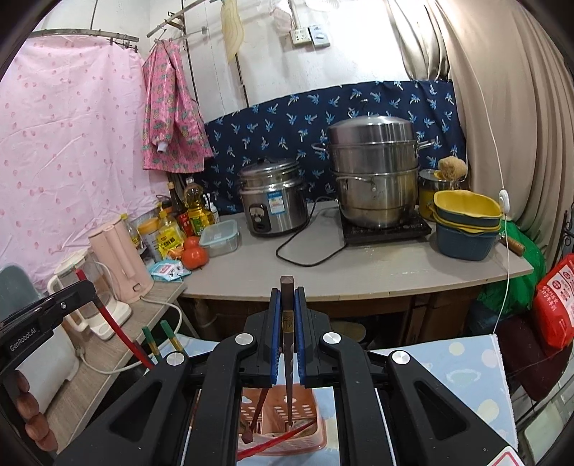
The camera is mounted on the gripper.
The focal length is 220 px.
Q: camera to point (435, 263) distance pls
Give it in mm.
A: Looking through the camera, point (435, 263) is about 504 mm away.
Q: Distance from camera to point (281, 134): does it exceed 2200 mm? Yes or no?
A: No
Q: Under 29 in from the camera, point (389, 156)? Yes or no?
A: Yes
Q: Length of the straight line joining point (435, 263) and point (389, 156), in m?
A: Going straight from point (435, 263) to point (389, 156) covers 0.313 m.
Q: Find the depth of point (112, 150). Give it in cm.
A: Point (112, 150) appears at a camera distance of 68.1 cm.
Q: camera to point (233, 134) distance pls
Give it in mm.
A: Seen from the camera, point (233, 134) lies at a depth of 938 mm.
